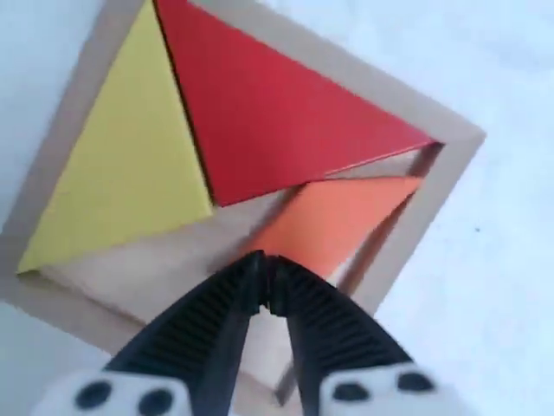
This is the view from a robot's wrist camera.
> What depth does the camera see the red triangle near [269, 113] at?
around 5.1 inches
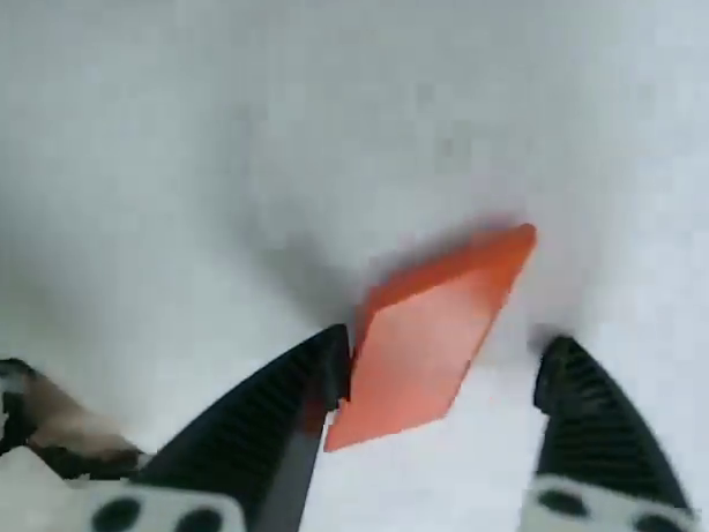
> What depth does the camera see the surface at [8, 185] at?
around 4.7 inches
